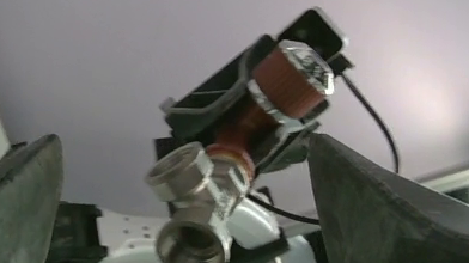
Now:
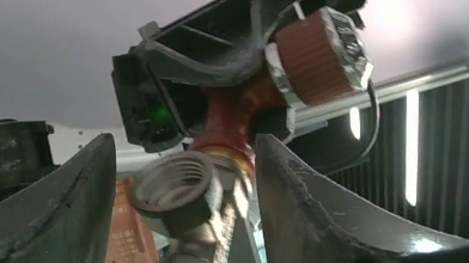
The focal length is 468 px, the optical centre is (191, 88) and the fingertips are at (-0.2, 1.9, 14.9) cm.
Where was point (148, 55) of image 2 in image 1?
[170, 121]
